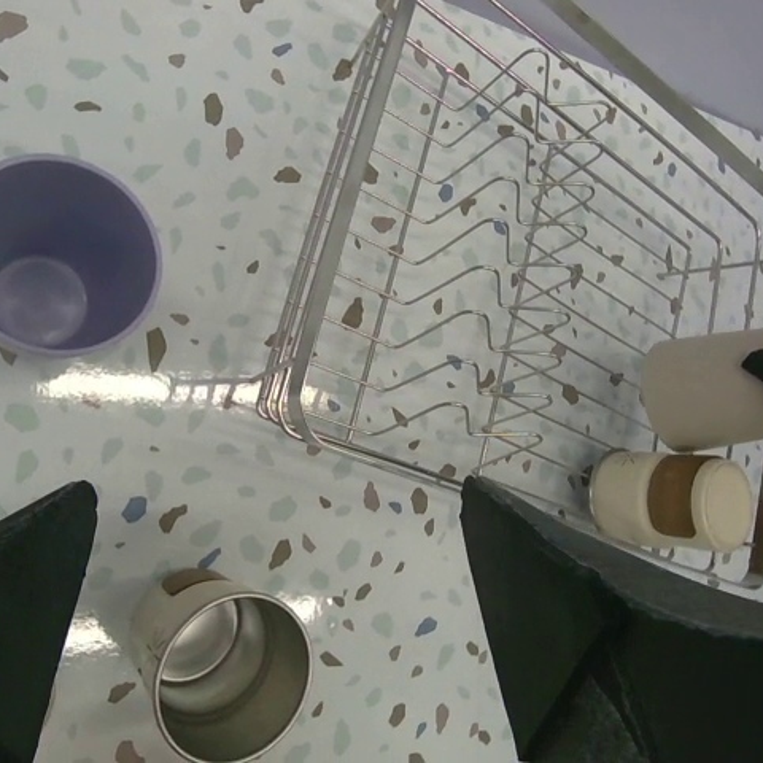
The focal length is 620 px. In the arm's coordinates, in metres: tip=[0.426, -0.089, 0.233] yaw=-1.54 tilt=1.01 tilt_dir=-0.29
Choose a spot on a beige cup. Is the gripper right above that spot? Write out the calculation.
Beige cup: pixel (220, 647)
Spot straight below the gripper: (116, 461)
Gap right in the picture ≈ 0.061 m
Gap up in the picture ≈ -0.109 m
Picture right, in the arm's axes = (cos(yaw), sin(yaw)) = (cos(-1.54), sin(-1.54)) = (0.031, -1.000)
Picture up, in the arm's axes = (-sin(yaw), cos(yaw)) = (1.000, 0.031)
Move = gap right × picture right + gap up × picture up = 0.061 × (0.031, -1.000) + (-0.109) × (1.000, 0.031) = (-0.107, -0.064) m
Target = tip + move = (0.426, -0.089) + (-0.107, -0.064) = (0.319, -0.153) m
Length of the move = √((-0.107)² + (-0.064)²) = 0.125 m
Lined up (within 0.02 m)? 0.125 ≥ 0.02, so no
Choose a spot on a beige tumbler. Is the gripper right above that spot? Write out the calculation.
Beige tumbler: pixel (704, 404)
Spot straight below the gripper: (116, 461)
Gap right in the picture ≈ 0.370 m
Gap up in the picture ≈ 0.037 m
Picture right, in the arm's axes = (cos(yaw), sin(yaw)) = (cos(-1.54), sin(-1.54)) = (0.031, -1.000)
Picture up, in the arm's axes = (-sin(yaw), cos(yaw)) = (1.000, 0.031)
Move = gap right × picture right + gap up × picture up = 0.370 × (0.031, -1.000) + 0.037 × (1.000, 0.031) = (0.048, -0.369) m
Target = tip + move = (0.426, -0.089) + (0.048, -0.369) = (0.474, -0.458) m
Length of the move = √(0.048² + (-0.369)²) = 0.372 m
Lined up (within 0.02 m)? 0.372 ≥ 0.02, so no
